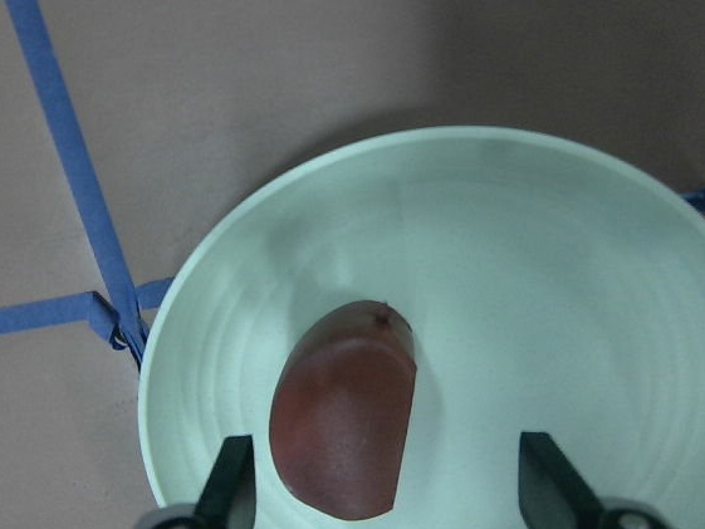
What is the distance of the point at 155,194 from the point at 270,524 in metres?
0.128

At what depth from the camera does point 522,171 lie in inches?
6.66

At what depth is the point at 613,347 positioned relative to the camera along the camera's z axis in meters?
0.196

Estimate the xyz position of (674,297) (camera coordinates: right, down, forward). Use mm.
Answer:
(99, 10, 182)

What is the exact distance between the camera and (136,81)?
0.179m

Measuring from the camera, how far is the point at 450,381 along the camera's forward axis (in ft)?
0.668

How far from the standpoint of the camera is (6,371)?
0.698 feet

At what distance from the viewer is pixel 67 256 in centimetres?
19.8

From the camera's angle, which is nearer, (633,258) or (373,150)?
(373,150)

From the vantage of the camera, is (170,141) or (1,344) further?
(1,344)

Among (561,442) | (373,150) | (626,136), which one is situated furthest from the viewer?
(561,442)

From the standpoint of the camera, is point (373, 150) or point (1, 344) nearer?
point (373, 150)

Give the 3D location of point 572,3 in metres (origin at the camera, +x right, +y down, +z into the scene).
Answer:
(0.064, -0.076, 0.169)

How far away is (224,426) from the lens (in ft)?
0.678

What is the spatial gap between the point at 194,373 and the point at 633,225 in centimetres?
14.6

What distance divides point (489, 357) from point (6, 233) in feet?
0.558

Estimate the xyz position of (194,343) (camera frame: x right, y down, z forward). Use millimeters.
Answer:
(-52, 26, 190)

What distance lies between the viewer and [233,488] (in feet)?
0.408

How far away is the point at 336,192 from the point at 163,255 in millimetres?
66

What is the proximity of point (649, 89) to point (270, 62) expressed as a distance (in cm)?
11.4

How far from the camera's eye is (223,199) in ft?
0.623

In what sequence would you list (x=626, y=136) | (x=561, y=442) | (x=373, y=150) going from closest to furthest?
(x=373, y=150) → (x=626, y=136) → (x=561, y=442)

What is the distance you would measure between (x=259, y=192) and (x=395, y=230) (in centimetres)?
4.8
